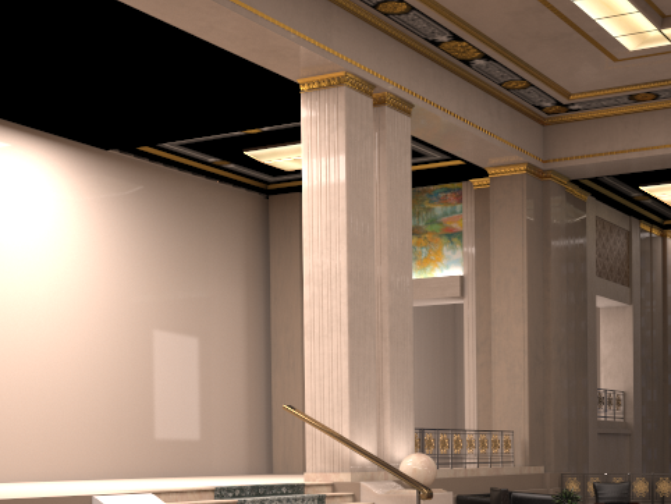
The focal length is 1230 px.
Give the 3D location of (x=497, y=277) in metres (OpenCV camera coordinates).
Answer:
(2.83, 0.43, 21.62)

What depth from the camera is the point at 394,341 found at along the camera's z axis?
1736 centimetres

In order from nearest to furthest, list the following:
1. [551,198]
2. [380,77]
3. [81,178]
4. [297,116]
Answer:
[380,77], [297,116], [81,178], [551,198]

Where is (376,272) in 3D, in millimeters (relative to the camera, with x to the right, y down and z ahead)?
(576, 282, 17472)

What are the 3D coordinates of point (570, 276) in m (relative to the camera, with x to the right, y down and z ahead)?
(4.36, 0.42, 22.88)

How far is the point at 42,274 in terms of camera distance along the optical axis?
1975 centimetres

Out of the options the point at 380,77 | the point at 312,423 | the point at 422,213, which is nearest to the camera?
the point at 312,423

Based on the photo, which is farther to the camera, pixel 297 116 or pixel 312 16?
pixel 297 116

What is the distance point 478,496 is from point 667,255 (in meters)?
11.6

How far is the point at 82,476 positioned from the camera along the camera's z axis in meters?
19.9

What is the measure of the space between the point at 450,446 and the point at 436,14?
6328mm

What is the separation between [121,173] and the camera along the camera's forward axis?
2153 centimetres

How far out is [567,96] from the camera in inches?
823

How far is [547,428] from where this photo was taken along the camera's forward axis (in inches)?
844

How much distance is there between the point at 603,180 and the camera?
23.5 m

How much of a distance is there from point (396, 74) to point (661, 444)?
42.4 ft

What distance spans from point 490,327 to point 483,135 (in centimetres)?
394

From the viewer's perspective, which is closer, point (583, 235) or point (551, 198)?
point (551, 198)

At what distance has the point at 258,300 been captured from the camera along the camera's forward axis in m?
24.3

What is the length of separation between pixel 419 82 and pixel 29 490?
8242 millimetres

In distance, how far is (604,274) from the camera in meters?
24.8

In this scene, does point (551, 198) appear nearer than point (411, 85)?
No

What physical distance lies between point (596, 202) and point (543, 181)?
9.21ft
